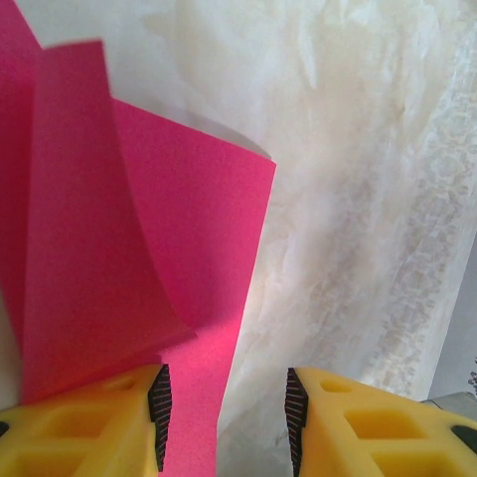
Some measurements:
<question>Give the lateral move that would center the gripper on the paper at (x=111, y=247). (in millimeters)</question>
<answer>About 23 mm left.</answer>
